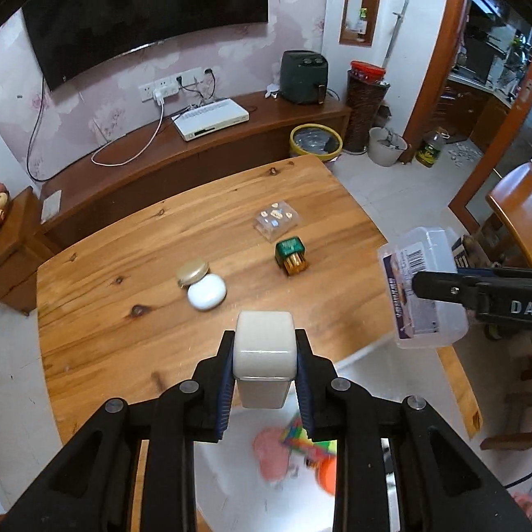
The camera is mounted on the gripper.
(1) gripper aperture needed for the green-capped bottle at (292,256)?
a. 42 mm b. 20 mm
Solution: a.
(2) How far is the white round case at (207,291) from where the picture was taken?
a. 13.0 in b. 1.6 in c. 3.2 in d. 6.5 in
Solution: a.
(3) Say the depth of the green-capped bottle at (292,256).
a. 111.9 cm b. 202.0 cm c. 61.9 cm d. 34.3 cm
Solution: d.
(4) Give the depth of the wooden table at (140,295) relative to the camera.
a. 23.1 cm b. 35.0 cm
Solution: b.
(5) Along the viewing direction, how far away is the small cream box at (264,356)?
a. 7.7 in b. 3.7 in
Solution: b.
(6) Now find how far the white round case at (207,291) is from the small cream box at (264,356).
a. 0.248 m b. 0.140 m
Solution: a.
